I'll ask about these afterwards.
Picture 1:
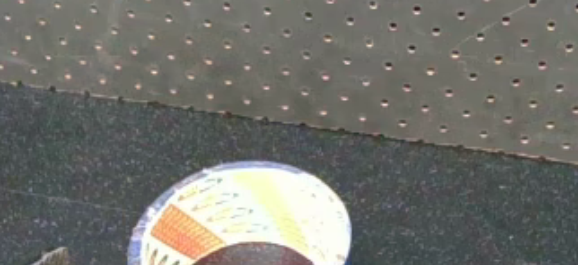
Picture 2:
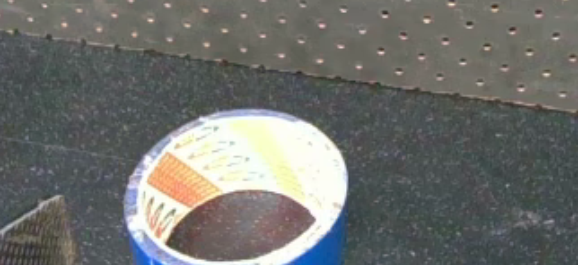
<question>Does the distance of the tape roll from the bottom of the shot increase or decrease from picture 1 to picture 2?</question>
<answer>Increase</answer>
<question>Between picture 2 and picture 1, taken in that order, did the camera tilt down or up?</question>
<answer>Up</answer>
